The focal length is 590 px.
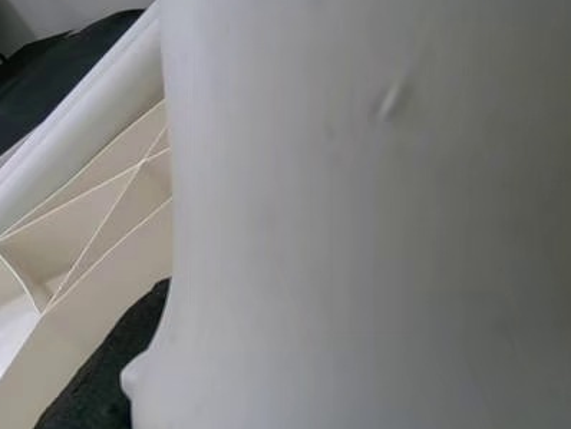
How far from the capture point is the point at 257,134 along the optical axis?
6.1 centimetres

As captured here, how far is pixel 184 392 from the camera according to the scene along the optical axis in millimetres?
66

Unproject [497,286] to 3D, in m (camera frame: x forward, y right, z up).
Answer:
(0.060, 0.022, -0.008)

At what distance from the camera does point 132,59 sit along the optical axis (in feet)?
1.339

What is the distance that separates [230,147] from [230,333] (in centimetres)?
2.0

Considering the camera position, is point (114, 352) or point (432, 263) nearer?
point (432, 263)

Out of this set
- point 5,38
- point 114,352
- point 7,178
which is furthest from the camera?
point 5,38

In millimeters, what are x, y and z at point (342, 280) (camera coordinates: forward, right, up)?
(60, 6, -7)

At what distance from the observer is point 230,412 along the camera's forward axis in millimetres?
61

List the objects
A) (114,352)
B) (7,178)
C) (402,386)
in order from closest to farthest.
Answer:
(402,386) → (114,352) → (7,178)

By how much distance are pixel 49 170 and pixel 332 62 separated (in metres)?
0.359

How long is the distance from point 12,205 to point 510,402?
371mm

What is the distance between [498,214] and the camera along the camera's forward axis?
0.060m

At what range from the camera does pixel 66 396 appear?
0.244ft

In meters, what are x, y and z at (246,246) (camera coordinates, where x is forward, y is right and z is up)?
(0.063, -0.004, -0.003)

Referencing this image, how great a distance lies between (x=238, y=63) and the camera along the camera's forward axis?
6.2cm

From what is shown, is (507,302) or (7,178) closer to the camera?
(507,302)

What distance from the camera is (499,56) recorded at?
0.192 feet

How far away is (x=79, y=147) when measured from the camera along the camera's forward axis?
39.0cm

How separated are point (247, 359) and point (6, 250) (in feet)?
1.022

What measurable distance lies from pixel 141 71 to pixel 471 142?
37.6 centimetres

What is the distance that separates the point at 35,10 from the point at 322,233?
0.943 m

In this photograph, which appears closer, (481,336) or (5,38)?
(481,336)
